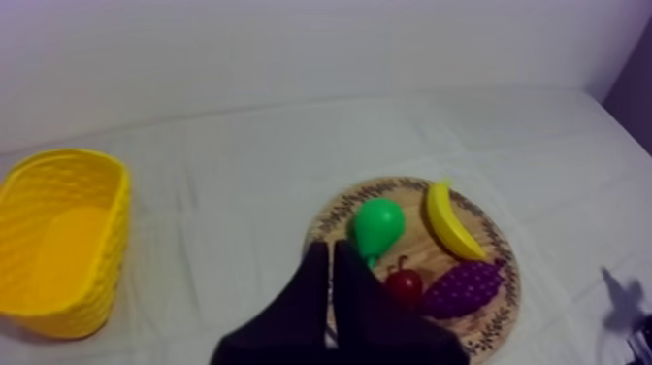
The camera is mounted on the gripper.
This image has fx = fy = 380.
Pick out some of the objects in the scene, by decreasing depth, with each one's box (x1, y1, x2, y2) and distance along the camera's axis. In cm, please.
yellow toy banana: [426, 180, 486, 260], 54.0 cm
green toy pear: [354, 198, 405, 268], 49.4 cm
yellow basket: [0, 149, 129, 339], 45.8 cm
purple toy grapes: [423, 260, 505, 319], 45.5 cm
round wooden board: [306, 177, 520, 364], 45.3 cm
red cherry: [385, 255, 423, 310], 45.0 cm

